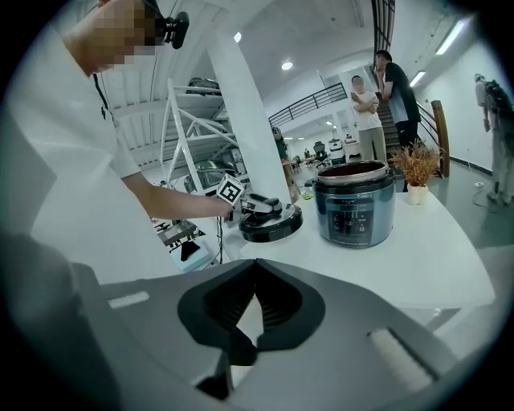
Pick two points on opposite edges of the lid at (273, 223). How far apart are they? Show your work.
True span ≈ 19.9 cm
Opposite edges: (241, 232), (301, 216)
Apparent span = √((301 − 241)² + (232 − 216)²) = 62 px
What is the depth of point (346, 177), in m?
0.239
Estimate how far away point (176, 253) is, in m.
0.742
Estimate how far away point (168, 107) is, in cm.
75.0
